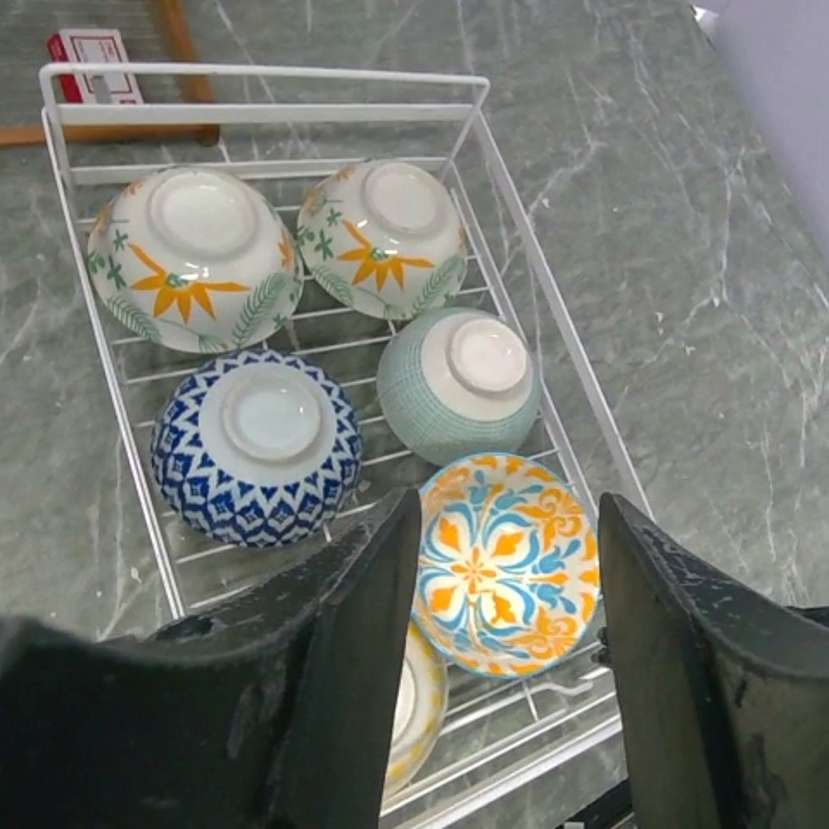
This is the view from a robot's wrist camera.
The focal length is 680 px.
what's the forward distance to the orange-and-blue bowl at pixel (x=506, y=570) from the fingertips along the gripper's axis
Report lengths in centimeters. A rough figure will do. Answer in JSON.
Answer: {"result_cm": 10}
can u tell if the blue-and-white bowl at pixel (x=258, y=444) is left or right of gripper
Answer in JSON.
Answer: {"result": "left"}
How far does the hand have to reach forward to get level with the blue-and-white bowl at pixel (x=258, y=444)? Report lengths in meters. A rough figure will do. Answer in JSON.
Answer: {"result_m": 0.13}
